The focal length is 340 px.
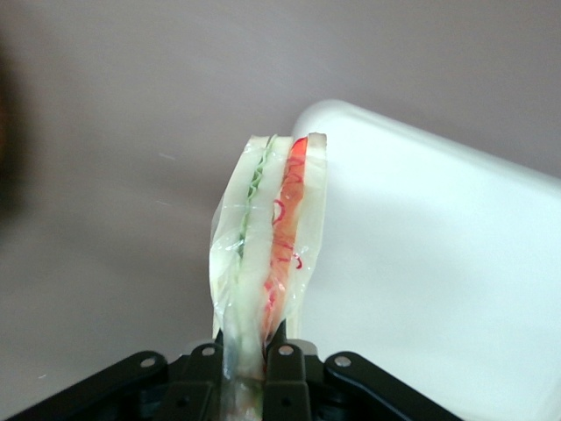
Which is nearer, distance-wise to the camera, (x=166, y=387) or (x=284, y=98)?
(x=166, y=387)

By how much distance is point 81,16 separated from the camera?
0.269 meters

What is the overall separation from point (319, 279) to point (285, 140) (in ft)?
0.580

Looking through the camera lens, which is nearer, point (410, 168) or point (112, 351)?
point (410, 168)

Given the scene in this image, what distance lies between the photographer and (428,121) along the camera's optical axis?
0.296 m

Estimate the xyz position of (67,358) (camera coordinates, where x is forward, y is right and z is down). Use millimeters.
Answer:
(352, -224, 149)

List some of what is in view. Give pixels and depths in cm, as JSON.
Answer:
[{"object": "sandwich", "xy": [268, 255], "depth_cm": 14.2}]

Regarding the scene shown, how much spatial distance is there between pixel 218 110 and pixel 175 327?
217 mm

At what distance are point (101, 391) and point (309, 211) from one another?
10.5 cm

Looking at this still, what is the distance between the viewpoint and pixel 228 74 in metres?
0.283

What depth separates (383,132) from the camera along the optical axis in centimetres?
29.7

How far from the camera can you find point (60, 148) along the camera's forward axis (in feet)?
0.966

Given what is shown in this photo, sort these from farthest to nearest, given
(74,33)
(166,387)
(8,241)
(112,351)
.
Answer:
(112,351) > (8,241) > (74,33) > (166,387)

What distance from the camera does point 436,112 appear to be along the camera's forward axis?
0.965 feet

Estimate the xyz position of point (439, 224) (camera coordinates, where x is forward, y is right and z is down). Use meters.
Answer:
(0.320, 0.148, 0.008)

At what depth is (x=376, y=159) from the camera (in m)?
0.303

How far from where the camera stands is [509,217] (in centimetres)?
31.9

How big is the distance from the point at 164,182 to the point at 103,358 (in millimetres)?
201
